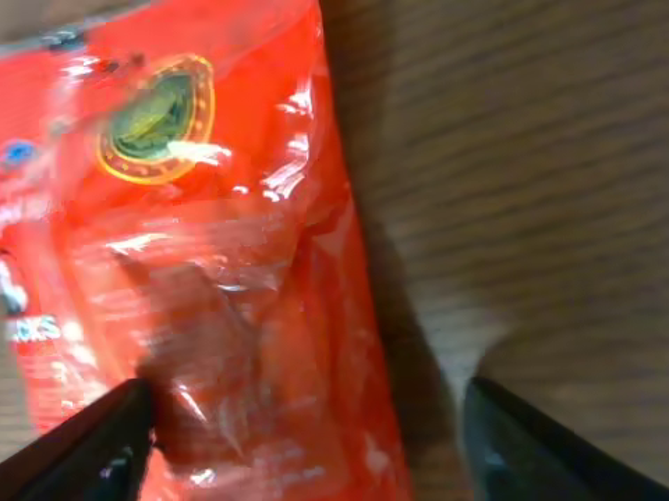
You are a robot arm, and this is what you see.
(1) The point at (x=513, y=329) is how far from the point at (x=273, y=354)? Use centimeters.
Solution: about 5 cm
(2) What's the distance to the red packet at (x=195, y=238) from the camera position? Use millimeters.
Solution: about 80 mm
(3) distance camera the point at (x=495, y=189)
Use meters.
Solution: about 0.09 m
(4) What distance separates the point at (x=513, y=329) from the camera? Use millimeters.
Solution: about 92 mm
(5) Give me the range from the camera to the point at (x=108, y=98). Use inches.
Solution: about 3 in
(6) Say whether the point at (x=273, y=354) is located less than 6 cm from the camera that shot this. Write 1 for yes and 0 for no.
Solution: 0
